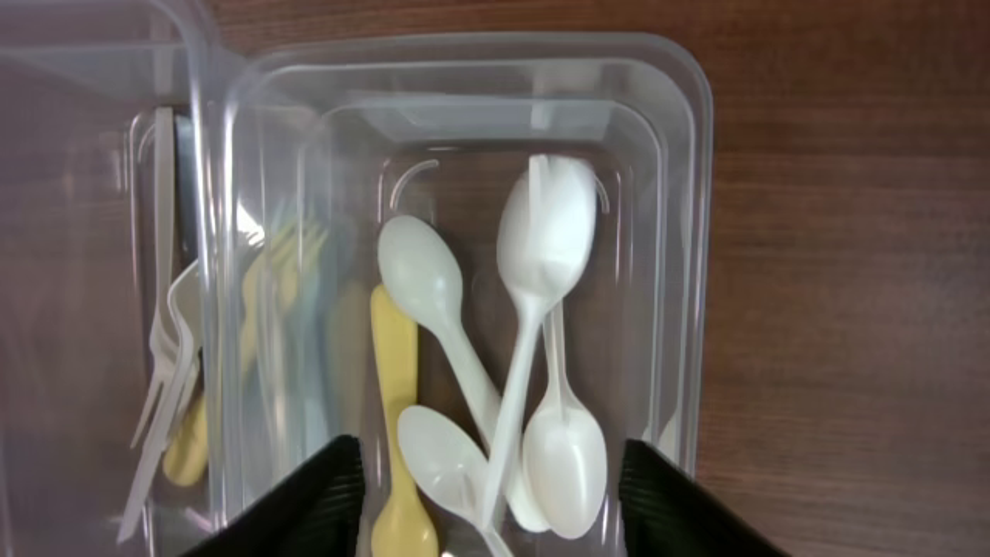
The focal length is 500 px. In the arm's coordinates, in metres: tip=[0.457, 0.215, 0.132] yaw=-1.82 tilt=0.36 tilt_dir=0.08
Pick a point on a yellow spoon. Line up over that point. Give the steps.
Yellow spoon: pixel (404, 534)
Spot straight below the gripper: (526, 335)
Gap right in the image ≈ -0.059 m
Gap up in the image ≈ -0.104 m
Image right, in the arm's axes = (cos(yaw), sin(yaw)) = (cos(-1.82), sin(-1.82)) = (-0.247, -0.969)
Image up, in the arm's axes = (-sin(yaw), cos(yaw)) = (0.969, -0.247)
Move = gap right * image right + gap up * image up = -0.059 * (-0.247, -0.969) + (-0.104) * (0.969, -0.247) = (-0.086, 0.083) m
Target = tip + move = (0.457, 0.215) + (-0.086, 0.083) = (0.371, 0.298) m
Distance to move = sqrt((-0.086)^2 + 0.083^2) = 0.120 m
Already lined up (within 0.02 m)? 0.120 >= 0.02, so no
